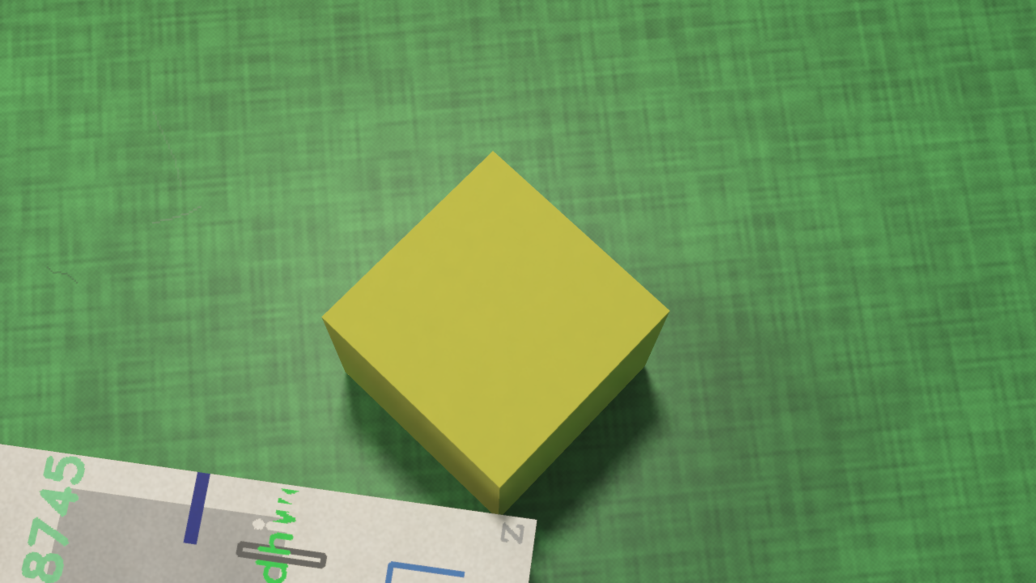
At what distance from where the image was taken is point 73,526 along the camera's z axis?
0.844 ft

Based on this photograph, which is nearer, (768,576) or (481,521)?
(481,521)

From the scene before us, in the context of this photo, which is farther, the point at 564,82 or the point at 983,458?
the point at 564,82

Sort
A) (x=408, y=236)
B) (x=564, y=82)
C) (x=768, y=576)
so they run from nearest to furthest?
(x=408, y=236) < (x=768, y=576) < (x=564, y=82)

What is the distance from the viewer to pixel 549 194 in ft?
1.001

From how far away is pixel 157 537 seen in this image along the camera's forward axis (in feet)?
0.843

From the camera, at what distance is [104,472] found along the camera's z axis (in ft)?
0.853

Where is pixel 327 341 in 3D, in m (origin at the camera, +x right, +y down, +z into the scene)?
(-0.038, 0.010, 0.296)

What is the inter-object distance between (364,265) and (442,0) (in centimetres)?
6.2

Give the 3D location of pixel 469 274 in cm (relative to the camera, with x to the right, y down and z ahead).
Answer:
(-0.8, -0.3, 25.6)

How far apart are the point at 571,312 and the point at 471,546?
0.045 m

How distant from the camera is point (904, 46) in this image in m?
0.316

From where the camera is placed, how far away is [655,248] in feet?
0.992

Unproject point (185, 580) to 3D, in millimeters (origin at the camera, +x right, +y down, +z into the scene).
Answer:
(-58, 50, 255)

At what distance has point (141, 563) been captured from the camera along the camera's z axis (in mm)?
256

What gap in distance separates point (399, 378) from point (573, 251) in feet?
0.124

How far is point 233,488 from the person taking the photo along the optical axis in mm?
260

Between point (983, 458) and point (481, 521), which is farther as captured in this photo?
point (983, 458)

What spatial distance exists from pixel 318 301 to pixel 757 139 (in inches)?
3.85

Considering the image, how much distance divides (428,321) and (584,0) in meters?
0.098

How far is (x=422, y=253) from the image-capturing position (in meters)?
0.256

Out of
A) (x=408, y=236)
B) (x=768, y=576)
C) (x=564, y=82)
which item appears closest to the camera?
(x=408, y=236)
